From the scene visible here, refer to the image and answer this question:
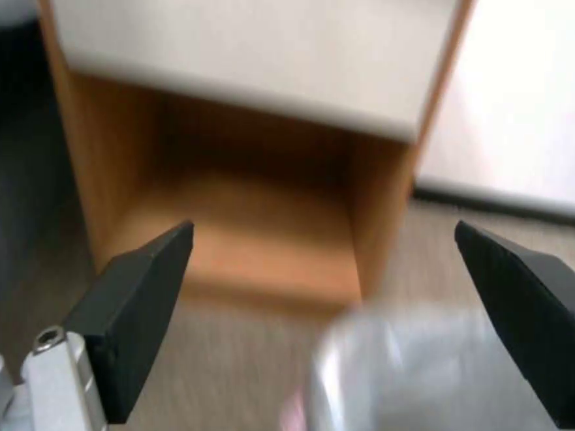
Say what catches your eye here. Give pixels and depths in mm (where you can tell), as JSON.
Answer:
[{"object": "bag", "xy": [399, 373]}, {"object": "bench", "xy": [242, 250], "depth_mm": 490}]

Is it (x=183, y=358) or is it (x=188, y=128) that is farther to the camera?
(x=188, y=128)

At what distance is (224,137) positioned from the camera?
66.2cm

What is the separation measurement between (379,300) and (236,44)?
1.393 ft

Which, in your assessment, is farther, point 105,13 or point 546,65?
point 546,65

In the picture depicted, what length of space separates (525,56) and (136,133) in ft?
2.378

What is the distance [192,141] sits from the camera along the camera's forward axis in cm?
63.8

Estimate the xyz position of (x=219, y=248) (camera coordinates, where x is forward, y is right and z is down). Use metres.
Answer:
(0.484, -0.102, 0.038)

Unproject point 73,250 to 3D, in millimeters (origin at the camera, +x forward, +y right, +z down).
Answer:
(501, -334, 41)

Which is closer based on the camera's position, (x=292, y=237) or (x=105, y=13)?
(x=105, y=13)

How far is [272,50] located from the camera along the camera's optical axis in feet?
0.991

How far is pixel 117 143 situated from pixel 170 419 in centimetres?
28.1

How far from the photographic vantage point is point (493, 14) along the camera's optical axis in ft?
1.915

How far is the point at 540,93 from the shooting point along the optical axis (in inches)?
25.56

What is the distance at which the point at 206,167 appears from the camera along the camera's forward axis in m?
0.597

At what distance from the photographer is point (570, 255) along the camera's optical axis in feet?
2.489

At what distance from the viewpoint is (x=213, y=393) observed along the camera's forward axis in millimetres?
416

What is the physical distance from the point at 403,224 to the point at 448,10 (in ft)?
1.586
